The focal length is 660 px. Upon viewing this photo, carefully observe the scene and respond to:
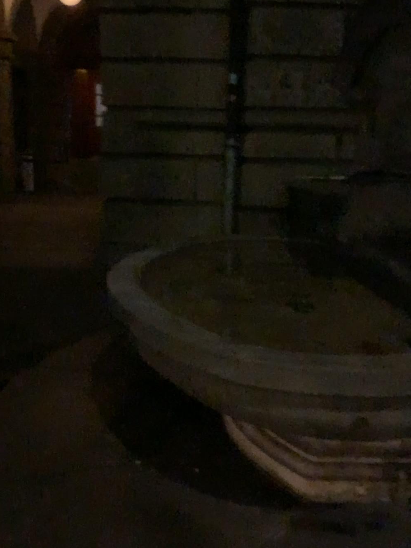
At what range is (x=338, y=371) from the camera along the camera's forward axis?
2.06 metres

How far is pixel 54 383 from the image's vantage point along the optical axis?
13.2 ft

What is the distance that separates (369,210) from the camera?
3.99m

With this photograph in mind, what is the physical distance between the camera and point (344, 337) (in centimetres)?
420

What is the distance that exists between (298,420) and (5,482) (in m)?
1.38

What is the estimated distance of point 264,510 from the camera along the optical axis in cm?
272

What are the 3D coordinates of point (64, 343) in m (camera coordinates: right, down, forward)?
(-1.02, 0.50, 4.81)

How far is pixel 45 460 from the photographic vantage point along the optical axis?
3076 mm

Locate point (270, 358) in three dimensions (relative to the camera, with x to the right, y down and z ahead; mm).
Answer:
(211, 273, 2148)

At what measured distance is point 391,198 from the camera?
3.59 m

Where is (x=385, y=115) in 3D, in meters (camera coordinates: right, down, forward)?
(1.03, -0.91, 3.73)

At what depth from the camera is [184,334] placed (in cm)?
241

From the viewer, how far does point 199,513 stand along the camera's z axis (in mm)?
2692
